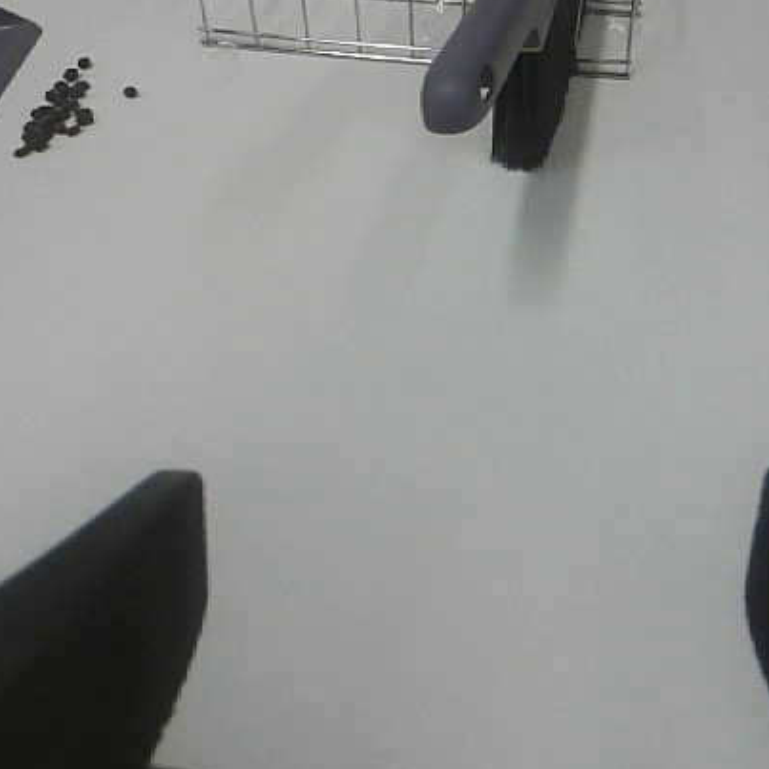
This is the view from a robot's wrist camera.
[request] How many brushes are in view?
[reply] One brush
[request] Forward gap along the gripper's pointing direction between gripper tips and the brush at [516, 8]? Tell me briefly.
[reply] Roughly 35.4 cm ahead of the tips.
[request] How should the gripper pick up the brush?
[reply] Grasp it firmly by its grey handle and keep the jaws clear of the bristles.
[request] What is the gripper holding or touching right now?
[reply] Nothing
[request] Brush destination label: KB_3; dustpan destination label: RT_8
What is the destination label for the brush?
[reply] KB_3
